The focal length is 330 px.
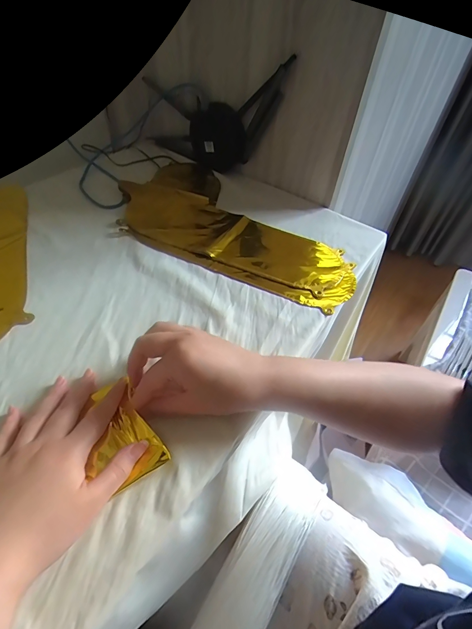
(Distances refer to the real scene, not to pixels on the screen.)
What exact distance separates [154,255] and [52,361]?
202 mm

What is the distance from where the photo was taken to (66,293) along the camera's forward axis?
1.394 ft

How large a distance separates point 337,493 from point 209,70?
805 mm

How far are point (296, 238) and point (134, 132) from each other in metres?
0.474

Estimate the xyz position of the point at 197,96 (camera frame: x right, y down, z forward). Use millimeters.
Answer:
(-70, -400, 611)

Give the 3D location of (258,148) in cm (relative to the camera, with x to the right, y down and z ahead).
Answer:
(4.1, -30.3, 60.8)

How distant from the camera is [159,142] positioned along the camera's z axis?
2.415ft

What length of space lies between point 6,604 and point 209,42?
28.52 inches

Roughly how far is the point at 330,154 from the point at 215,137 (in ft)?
0.726

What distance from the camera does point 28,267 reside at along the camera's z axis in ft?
1.474

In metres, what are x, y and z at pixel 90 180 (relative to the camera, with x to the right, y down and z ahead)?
(-0.267, -0.246, 0.611)

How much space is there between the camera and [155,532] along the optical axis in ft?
0.850

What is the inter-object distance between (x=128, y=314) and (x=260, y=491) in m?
0.286

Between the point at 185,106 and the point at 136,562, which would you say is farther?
the point at 185,106

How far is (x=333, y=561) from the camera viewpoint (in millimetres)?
401

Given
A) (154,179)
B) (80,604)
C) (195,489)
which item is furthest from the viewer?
(154,179)

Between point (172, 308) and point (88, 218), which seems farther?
point (88, 218)

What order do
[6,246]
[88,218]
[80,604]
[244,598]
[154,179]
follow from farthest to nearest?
[154,179], [88,218], [6,246], [244,598], [80,604]

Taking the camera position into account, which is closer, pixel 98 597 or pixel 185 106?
pixel 98 597

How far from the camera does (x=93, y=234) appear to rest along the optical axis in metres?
0.505

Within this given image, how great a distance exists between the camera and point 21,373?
0.347 meters

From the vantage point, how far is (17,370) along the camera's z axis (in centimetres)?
34.9

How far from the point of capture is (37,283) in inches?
16.93
